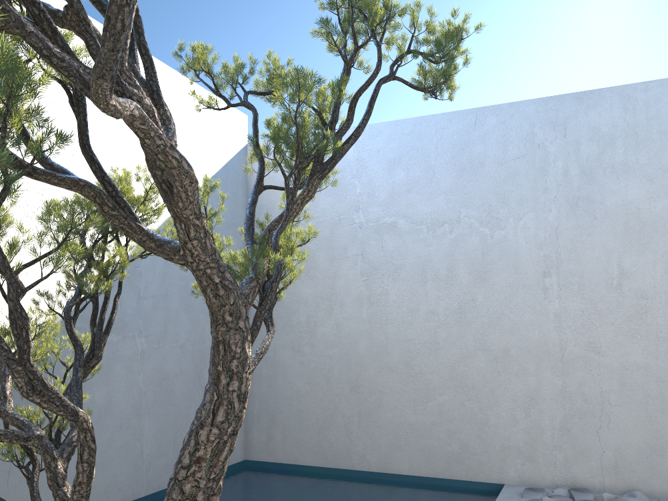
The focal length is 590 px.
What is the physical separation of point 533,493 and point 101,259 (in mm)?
2978

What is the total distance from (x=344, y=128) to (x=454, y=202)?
8.15ft

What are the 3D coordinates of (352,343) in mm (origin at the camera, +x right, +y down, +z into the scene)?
(146, 740, 4654)

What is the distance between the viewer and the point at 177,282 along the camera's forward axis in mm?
4272

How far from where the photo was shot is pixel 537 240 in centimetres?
420

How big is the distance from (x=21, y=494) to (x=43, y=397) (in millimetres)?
1785

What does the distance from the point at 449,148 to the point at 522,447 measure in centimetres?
225

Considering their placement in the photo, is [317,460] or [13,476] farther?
[317,460]

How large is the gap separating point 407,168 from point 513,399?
191cm

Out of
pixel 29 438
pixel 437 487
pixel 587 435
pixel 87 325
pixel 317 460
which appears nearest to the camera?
pixel 29 438

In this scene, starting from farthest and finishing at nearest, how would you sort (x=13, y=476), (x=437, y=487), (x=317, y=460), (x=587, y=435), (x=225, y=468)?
(x=317, y=460) → (x=437, y=487) → (x=587, y=435) → (x=13, y=476) → (x=225, y=468)

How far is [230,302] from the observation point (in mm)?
1782

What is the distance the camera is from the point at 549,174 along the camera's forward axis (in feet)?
13.9

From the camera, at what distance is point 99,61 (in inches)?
43.6

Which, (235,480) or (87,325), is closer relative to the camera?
(87,325)

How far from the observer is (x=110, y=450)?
3.56m

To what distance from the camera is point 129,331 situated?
378 centimetres

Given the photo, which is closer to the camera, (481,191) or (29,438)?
(29,438)

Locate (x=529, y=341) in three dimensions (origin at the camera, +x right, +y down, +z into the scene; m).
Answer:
(1.38, 0.64, 4.12)

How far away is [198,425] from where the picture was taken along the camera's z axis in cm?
165

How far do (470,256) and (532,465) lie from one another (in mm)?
1536

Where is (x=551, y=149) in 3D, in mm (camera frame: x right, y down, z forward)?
(1540, -714, 4243)

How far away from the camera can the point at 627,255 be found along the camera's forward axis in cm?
395
